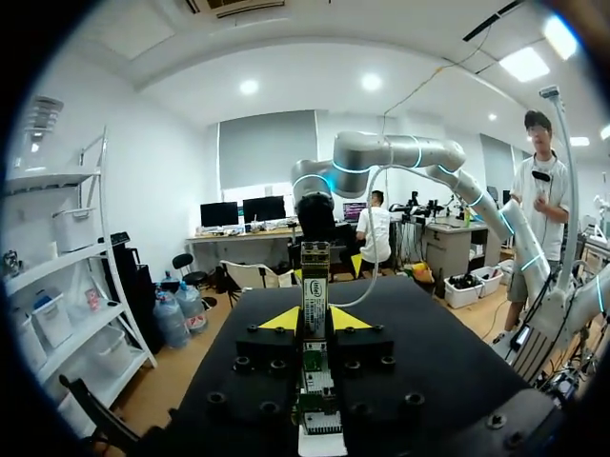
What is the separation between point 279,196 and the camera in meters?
2.881

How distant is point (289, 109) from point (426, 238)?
2.735 m

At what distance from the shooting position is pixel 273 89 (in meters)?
2.102

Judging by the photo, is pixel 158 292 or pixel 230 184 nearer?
pixel 158 292

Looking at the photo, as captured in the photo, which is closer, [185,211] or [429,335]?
[429,335]

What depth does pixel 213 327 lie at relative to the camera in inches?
64.30

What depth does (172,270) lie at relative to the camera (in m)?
2.042

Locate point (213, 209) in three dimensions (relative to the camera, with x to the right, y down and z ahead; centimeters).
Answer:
(-154.3, -35.2, 277.4)

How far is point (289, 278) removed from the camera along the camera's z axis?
170.8 cm

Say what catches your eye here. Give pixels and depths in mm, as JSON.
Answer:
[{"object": "optical module", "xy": [315, 286], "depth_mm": 105}]

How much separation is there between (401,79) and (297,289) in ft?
8.610

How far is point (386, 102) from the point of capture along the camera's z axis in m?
2.485

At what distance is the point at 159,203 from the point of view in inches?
74.51

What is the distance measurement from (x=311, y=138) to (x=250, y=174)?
1.141 m

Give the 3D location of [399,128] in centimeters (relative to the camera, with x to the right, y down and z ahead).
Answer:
(149.6, -183.9, 293.9)

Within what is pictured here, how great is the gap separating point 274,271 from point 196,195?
176.5 cm

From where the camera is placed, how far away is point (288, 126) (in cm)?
290.4

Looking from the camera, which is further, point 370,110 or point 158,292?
point 370,110
